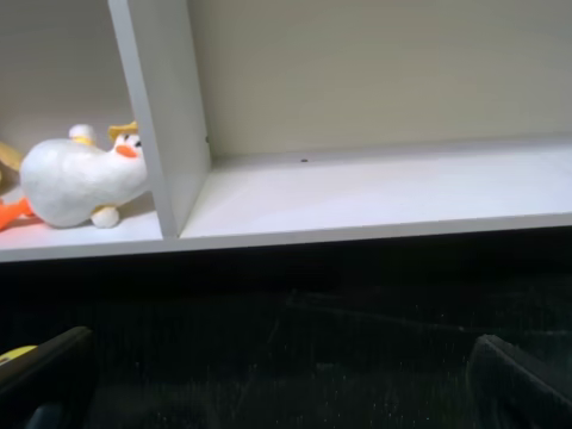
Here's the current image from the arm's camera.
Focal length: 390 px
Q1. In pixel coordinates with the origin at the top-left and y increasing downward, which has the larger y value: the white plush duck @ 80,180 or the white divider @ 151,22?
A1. the white plush duck

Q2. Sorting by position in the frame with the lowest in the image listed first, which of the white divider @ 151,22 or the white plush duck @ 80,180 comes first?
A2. the white plush duck

